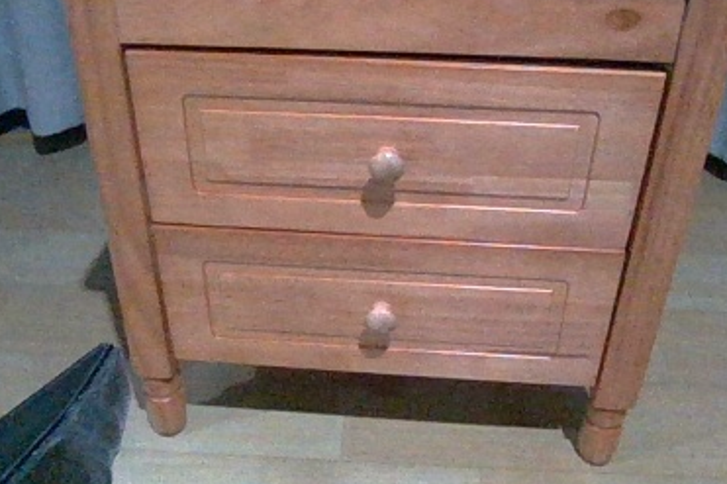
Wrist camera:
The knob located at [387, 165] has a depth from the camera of fifty-five centimetres.
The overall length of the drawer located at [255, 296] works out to thirty-five centimetres.
